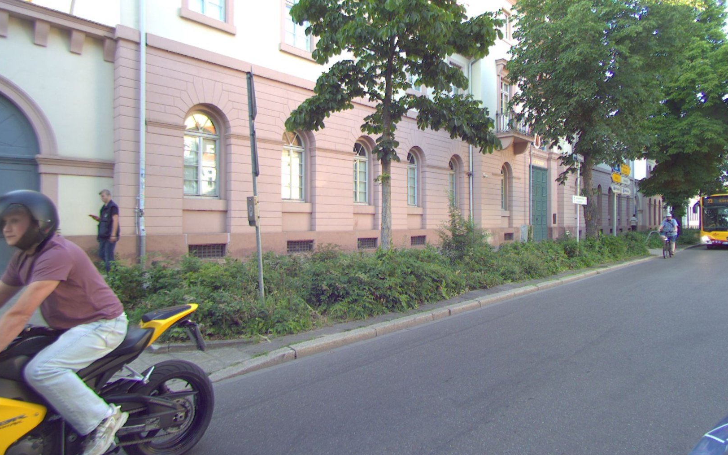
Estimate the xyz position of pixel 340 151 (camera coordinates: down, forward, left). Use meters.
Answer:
(-2.50, 15.11, 0.82)

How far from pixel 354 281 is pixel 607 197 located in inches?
1442

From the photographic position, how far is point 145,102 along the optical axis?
10546 millimetres

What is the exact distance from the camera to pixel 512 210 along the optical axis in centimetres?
2370

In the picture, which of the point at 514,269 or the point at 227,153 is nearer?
the point at 514,269

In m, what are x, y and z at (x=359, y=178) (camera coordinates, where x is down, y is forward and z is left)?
(-1.75, 16.46, 0.18)

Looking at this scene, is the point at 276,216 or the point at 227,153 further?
the point at 276,216

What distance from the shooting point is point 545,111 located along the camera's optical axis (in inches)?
636

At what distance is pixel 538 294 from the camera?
9.30 m

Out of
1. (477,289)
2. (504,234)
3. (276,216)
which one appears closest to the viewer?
(477,289)

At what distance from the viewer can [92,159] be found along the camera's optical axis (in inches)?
395

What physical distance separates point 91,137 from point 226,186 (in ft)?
11.2

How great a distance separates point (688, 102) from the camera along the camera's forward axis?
25971 mm

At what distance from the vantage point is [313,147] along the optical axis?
14.4 metres

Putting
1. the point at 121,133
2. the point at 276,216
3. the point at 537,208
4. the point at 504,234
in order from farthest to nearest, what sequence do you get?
the point at 537,208 > the point at 504,234 > the point at 276,216 > the point at 121,133

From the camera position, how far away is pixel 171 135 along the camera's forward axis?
1099cm

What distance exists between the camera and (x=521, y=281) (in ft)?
34.3

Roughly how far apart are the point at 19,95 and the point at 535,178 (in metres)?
25.2

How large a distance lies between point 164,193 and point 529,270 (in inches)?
371

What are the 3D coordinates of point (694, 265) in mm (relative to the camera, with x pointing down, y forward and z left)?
(1175, 14526, -10714)

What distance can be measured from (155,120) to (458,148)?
1365cm

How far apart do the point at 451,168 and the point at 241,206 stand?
11.7 meters
